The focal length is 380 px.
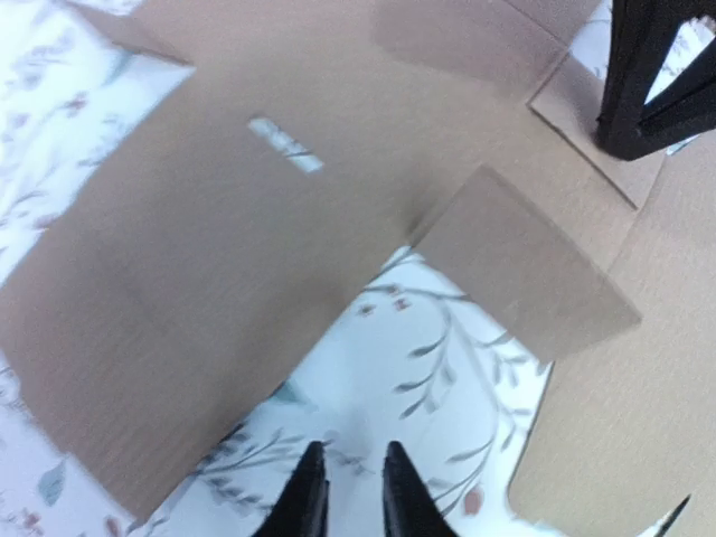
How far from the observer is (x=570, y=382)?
10.7 cm

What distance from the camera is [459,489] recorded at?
0.103 meters

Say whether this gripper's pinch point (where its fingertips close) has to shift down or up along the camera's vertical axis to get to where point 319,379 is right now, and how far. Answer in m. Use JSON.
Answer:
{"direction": "up", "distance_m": 0.018}

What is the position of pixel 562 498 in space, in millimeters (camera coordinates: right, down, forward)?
(72, 81, 101)

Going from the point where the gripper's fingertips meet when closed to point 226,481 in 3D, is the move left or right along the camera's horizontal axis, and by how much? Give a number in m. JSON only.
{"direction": "left", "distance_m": 0.042}

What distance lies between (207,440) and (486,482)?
0.090 meters

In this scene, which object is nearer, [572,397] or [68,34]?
[572,397]

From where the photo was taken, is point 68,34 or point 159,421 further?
point 68,34

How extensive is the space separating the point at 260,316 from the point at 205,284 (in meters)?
0.020

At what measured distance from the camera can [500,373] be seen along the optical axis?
0.353 ft

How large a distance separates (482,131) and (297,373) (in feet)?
0.318

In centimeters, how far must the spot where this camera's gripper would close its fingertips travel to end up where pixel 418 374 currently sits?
3.1

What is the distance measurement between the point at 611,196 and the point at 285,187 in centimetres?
11.3

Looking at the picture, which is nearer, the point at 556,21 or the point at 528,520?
the point at 528,520

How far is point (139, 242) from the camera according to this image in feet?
0.374

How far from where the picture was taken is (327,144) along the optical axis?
0.384ft

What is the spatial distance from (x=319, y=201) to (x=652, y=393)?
13.7 cm

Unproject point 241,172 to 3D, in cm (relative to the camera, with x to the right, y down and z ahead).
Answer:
(-3.7, -2.9, 11.6)

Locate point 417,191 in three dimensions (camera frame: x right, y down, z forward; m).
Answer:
(0.019, -0.022, 0.115)

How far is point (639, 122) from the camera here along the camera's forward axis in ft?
0.319

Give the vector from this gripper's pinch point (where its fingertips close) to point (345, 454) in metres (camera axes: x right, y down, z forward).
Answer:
(-0.003, 0.005, 0.013)

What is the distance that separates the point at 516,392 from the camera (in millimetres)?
107

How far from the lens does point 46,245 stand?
115 millimetres

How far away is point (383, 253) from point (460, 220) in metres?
0.026

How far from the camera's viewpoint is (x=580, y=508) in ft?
0.329
